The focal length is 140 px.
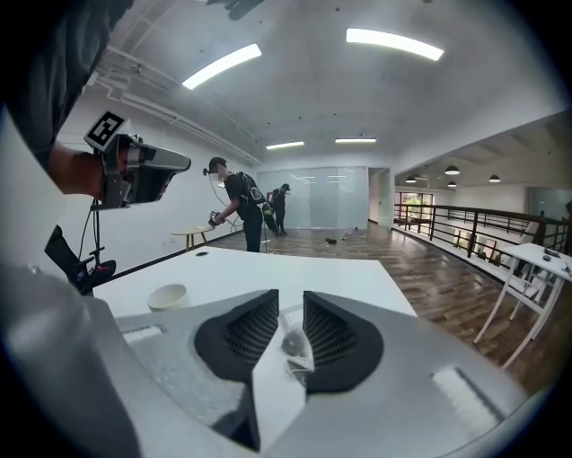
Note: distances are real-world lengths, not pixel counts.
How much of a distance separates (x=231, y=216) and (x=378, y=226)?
5.234 metres

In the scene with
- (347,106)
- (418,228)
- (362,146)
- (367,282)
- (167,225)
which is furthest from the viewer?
(362,146)

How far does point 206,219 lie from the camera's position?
3142 mm

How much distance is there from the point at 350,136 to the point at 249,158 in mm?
3553

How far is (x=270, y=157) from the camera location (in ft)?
15.637

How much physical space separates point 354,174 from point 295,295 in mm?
4845

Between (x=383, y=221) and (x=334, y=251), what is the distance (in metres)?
3.280

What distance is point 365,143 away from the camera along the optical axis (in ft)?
12.374

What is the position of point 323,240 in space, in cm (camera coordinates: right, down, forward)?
(95.3, 28.6, 336.3)

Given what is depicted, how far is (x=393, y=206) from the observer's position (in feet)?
12.511

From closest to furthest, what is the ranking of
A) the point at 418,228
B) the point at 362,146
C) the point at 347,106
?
the point at 347,106
the point at 418,228
the point at 362,146

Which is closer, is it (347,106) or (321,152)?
(347,106)

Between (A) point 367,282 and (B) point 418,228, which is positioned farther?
(B) point 418,228

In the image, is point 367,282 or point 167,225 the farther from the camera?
point 167,225

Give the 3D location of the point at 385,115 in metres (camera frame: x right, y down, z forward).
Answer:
(2.679, -3.106, 2.518)

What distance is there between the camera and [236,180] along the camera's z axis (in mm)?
1370

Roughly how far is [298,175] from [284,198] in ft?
4.472

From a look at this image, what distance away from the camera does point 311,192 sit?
4599 millimetres

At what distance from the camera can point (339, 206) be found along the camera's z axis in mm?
4413

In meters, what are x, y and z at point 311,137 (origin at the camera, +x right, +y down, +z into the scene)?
(0.864, -3.219, 4.232)

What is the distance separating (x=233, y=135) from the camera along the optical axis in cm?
350.3

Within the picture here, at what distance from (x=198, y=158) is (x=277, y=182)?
2.793m

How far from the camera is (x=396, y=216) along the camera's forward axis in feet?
13.317
